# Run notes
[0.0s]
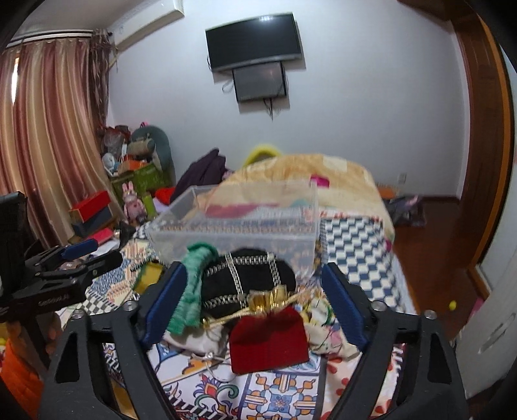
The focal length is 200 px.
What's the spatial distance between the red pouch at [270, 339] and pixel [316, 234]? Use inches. My estimate is 4.8 inches.
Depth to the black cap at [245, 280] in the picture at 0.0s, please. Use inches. That's 8.2 inches.
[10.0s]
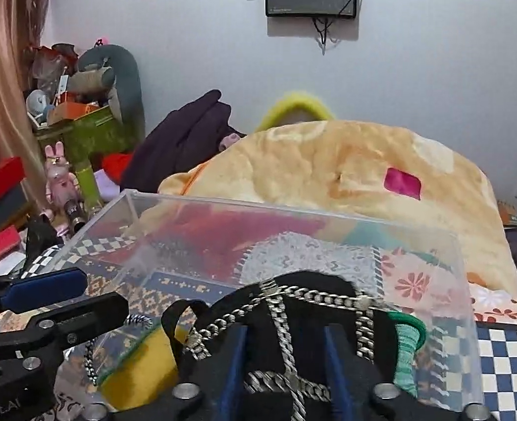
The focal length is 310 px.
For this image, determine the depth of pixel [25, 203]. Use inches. 36.5 inches, roughly.
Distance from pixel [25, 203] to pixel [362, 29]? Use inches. They're about 61.4 inches apart.
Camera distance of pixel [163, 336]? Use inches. That's 6.3 inches.
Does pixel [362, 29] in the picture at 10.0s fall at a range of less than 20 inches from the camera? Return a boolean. False
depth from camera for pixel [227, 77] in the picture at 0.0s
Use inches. Close to 54.0 inches.
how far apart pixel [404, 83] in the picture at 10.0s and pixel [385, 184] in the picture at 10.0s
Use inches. Roughly 36.3 inches.
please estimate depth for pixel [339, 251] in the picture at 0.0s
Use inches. That's 11.2 inches.
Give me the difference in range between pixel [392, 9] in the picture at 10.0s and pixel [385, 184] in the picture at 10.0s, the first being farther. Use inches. Roughly 18.0 inches farther from the camera.
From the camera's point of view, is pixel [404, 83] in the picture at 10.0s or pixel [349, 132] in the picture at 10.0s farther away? My answer is pixel [404, 83] in the picture at 10.0s.
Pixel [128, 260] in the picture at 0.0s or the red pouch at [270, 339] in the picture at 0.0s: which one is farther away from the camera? Probably pixel [128, 260] in the picture at 0.0s.
